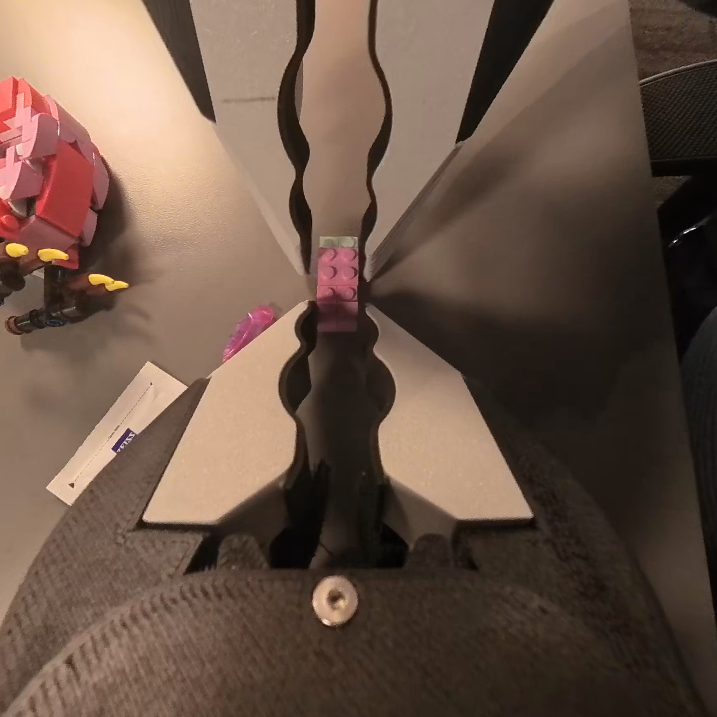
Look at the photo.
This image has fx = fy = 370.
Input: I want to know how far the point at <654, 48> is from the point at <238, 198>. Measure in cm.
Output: 160.0 cm
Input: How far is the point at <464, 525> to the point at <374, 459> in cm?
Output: 2.3 cm
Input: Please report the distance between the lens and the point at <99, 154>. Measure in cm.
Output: 15.6 cm
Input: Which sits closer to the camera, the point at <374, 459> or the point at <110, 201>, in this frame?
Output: the point at <374, 459>
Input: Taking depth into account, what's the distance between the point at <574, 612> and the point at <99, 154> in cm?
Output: 21.6 cm
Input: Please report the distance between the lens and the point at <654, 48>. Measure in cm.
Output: 113.7 cm
